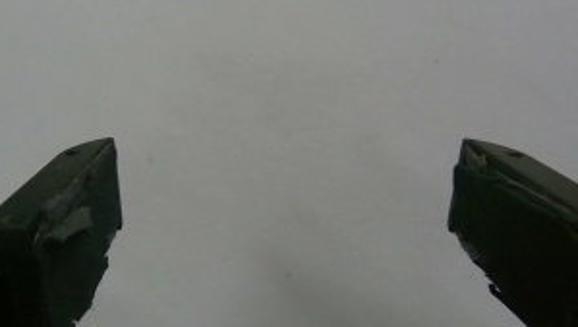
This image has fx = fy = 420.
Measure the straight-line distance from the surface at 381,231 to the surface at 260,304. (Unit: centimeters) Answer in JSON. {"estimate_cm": 5.3}
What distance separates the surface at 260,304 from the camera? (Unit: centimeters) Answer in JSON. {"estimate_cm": 14.7}
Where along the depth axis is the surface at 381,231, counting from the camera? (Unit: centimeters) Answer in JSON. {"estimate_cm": 16.4}
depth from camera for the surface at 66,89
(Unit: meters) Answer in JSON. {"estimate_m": 0.181}
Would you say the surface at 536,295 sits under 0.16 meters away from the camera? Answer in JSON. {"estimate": true}
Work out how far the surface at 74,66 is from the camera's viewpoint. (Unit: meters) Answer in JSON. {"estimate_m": 0.187}
